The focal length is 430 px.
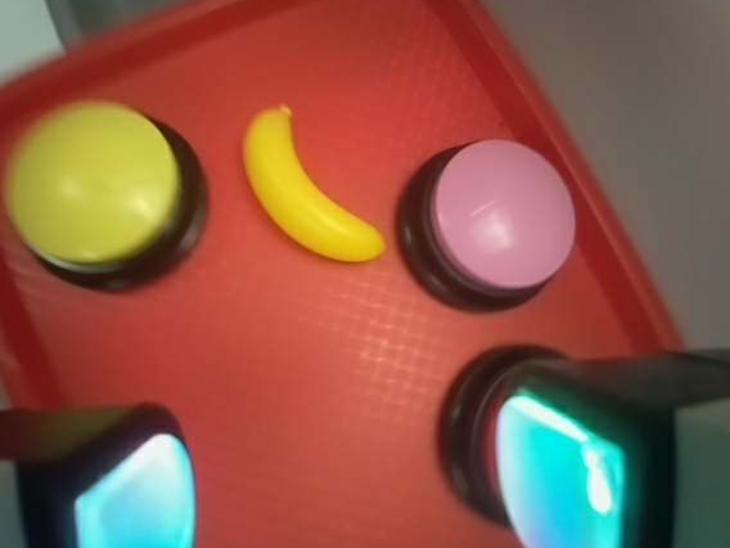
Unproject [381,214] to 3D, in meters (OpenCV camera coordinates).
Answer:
(0.008, -0.031, 0.223)

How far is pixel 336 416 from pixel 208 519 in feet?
0.238

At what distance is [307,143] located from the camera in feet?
0.724

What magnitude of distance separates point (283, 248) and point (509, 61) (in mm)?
163

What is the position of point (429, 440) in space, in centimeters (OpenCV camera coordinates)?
(3.2, 8.2, 20.8)

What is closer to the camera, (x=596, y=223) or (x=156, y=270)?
(x=156, y=270)

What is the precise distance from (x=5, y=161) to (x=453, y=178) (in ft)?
0.712

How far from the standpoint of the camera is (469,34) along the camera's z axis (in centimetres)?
23.8

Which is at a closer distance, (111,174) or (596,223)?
(111,174)

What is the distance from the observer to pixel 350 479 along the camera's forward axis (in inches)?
7.75

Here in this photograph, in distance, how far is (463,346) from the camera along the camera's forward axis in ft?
0.722

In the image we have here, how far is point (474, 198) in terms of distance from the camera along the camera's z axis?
0.199m

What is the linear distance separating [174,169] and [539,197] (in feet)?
0.543

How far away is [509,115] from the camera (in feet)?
0.793

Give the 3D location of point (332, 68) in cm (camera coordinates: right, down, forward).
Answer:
(-1.8, -11.3, 23.1)

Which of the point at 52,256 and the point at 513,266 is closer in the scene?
the point at 52,256

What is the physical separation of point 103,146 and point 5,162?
0.242 ft

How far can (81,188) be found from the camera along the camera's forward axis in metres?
0.159

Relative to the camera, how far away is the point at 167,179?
0.168 metres

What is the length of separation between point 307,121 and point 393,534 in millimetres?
211

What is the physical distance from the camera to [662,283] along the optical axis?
0.229m
